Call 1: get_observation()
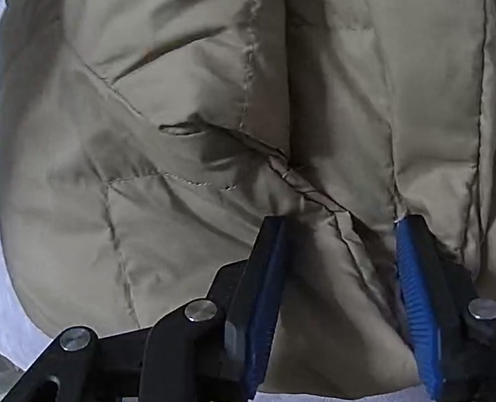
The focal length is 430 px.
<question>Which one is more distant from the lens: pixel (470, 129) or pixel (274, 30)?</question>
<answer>Between pixel (274, 30) and pixel (470, 129), the one that lies farther from the camera is pixel (274, 30).</answer>
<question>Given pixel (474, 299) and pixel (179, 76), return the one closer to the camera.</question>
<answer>Checking pixel (474, 299) against pixel (179, 76), the one with less depth is pixel (474, 299).</answer>
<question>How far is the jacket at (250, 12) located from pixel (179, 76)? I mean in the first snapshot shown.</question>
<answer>Taking depth into account, the jacket at (250, 12) and pixel (179, 76) are 28 mm apart.</answer>
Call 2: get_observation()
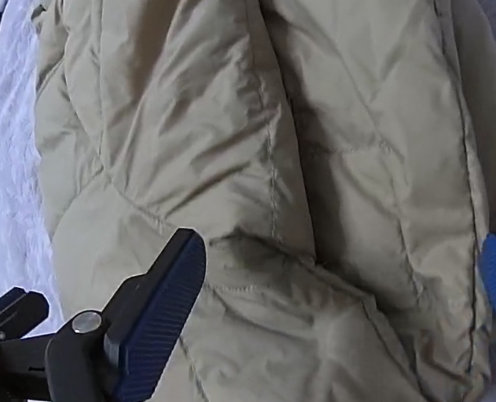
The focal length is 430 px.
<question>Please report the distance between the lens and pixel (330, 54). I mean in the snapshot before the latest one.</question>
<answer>The camera is separated from pixel (330, 54) by 127 mm.</answer>
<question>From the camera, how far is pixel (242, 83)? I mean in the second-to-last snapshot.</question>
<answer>The image puts pixel (242, 83) at a depth of 117 mm.</answer>
